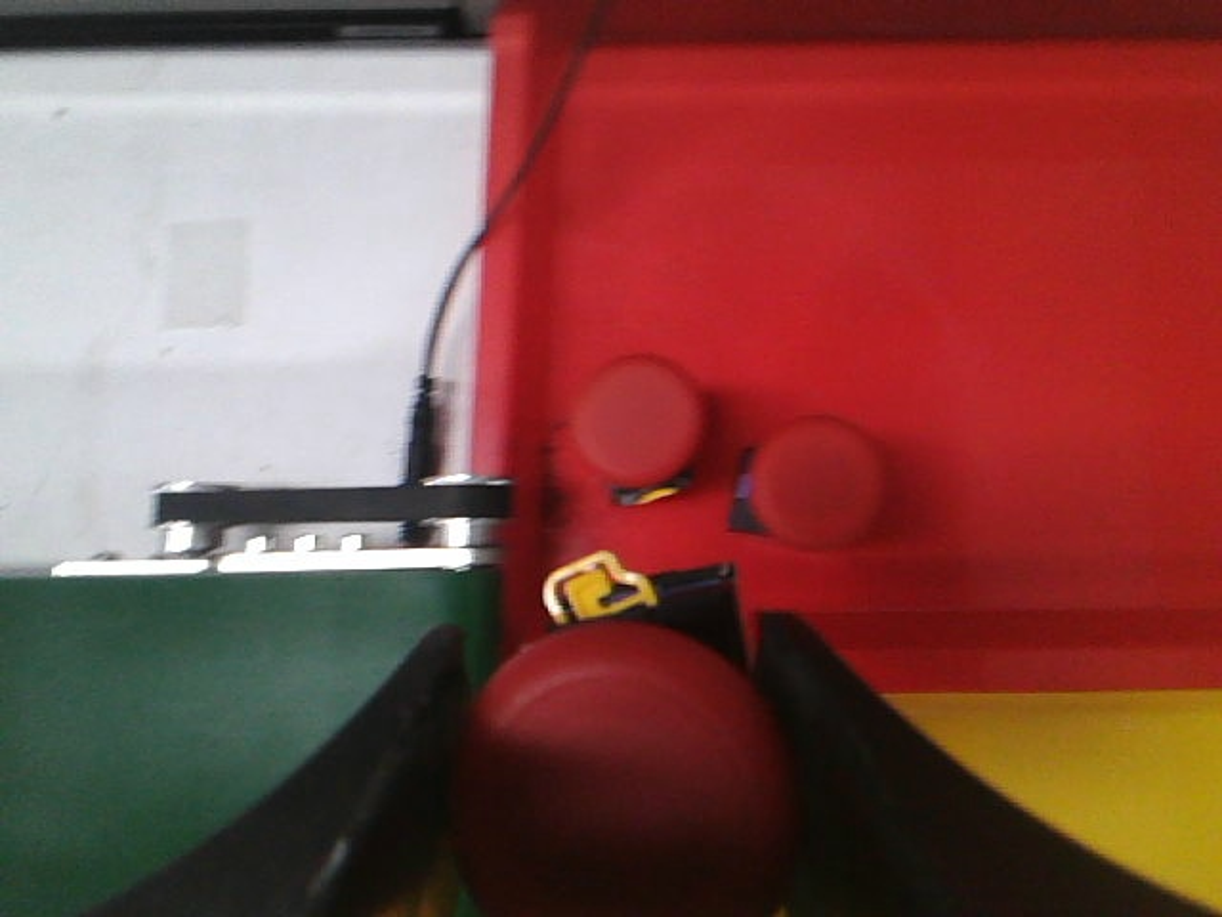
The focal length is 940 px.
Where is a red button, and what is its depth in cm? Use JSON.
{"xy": [627, 791], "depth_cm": 9.1}
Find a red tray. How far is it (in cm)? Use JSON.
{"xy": [1068, 228], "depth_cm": 34.5}
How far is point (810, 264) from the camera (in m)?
0.35
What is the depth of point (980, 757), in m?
0.32
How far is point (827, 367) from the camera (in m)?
0.34
